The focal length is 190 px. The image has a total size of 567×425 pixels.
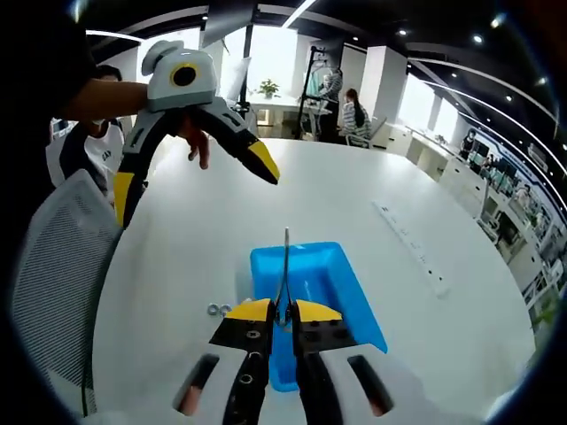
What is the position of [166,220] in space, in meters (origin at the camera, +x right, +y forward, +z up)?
(-0.228, 0.307, -0.007)

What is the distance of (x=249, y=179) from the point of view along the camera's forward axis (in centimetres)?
45.3

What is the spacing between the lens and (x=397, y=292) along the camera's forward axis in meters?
0.250

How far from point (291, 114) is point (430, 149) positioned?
2.339m

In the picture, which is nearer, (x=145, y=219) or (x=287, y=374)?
(x=287, y=374)

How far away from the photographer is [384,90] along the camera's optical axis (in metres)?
2.914

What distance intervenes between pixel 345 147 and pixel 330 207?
0.519 metres

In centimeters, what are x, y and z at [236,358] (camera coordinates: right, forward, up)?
(-1.7, 5.1, -5.0)

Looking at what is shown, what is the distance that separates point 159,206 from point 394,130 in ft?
12.035

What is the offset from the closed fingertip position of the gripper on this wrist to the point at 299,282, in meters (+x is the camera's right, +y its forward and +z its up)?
(0.016, 0.126, -0.030)

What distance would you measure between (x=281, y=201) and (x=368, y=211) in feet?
0.682

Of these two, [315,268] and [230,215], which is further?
[230,215]

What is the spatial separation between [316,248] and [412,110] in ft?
17.344

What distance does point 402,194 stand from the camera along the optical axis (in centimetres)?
52.0

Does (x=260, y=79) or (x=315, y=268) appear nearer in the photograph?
(x=315, y=268)

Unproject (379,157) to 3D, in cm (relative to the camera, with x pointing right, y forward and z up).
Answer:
(45.4, 78.6, 28.5)

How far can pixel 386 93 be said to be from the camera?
2.958 m

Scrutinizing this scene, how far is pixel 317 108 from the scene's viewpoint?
1903 mm

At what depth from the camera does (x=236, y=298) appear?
22.2 centimetres

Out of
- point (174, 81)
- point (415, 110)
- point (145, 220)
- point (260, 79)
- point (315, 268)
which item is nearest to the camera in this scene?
point (174, 81)

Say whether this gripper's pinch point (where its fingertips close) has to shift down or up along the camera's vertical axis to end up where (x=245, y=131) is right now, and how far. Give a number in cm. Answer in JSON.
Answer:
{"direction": "up", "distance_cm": 15.2}

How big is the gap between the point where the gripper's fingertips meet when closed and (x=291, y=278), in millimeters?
132

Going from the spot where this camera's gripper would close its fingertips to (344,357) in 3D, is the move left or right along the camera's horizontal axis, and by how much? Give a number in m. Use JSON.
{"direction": "right", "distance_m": 0.017}

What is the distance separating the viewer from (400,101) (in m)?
3.105

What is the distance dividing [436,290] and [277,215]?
0.355 meters

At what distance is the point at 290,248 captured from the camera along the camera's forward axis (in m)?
0.233

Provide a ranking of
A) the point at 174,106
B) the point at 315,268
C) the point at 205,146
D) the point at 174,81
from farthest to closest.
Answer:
the point at 315,268 → the point at 205,146 → the point at 174,106 → the point at 174,81
